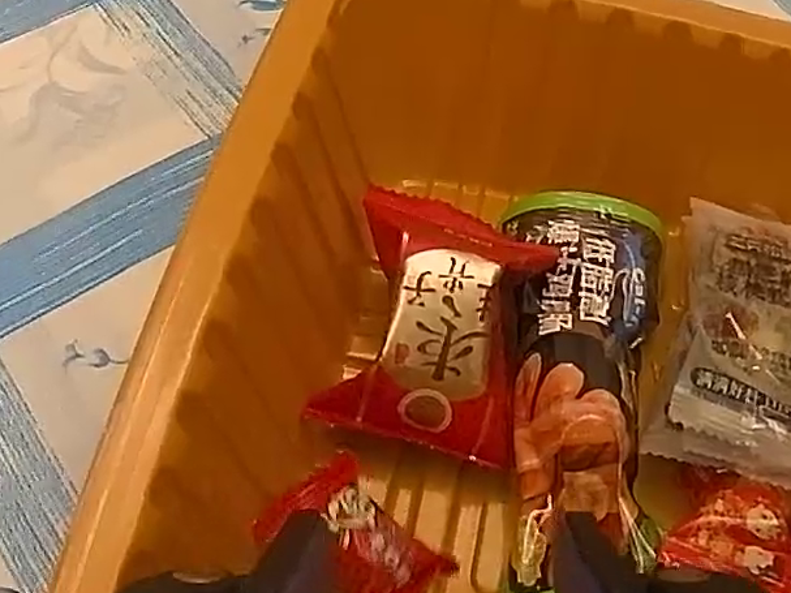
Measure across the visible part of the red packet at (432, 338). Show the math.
Real size ≈ 6.0 cm
Endpoints: (406, 441), (464, 213)
Apparent size = sqrt((464 - 406)^2 + (441 - 213)^2) = 235 px
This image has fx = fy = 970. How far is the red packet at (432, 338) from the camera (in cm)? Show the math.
Depth = focal length * real size / apparent size = 970 * 6.0 / 235 = 24.8 cm
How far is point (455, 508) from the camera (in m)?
0.234
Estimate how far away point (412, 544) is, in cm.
21.3
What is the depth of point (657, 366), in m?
0.263
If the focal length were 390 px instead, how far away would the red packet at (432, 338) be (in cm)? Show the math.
Depth = focal length * real size / apparent size = 390 * 6.0 / 235 = 10.0 cm
